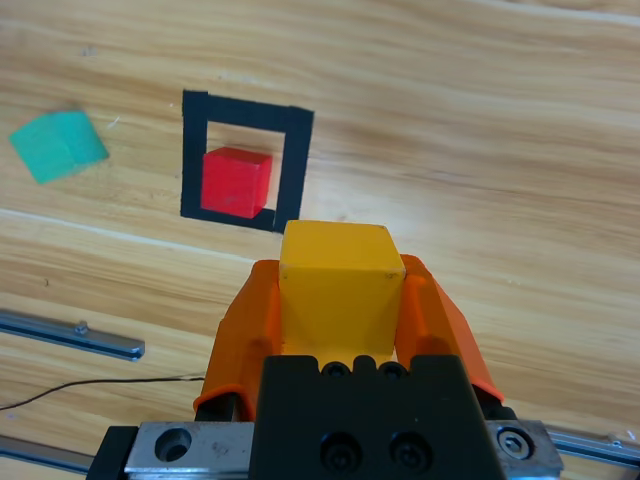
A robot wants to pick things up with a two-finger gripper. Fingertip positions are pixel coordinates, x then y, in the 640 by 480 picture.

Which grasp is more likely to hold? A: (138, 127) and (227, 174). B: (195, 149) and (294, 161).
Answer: B

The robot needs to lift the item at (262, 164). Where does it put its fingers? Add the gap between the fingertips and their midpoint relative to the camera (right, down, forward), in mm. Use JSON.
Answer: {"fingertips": [[197, 163], [286, 193]], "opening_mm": 73, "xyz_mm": [-60, -54, 305]}

